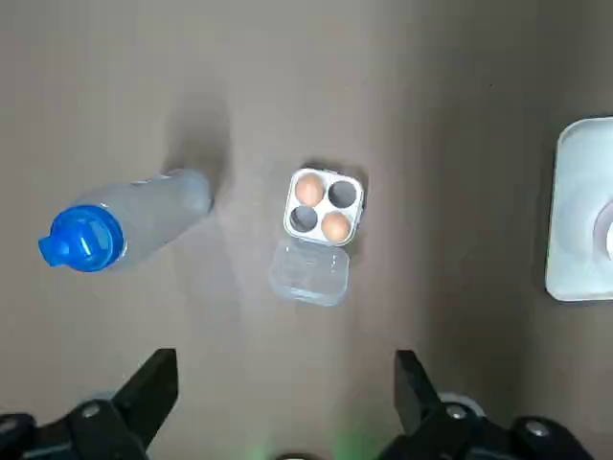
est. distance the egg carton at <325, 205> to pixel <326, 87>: 0.164m
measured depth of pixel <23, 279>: 0.623m
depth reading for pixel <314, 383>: 0.635m
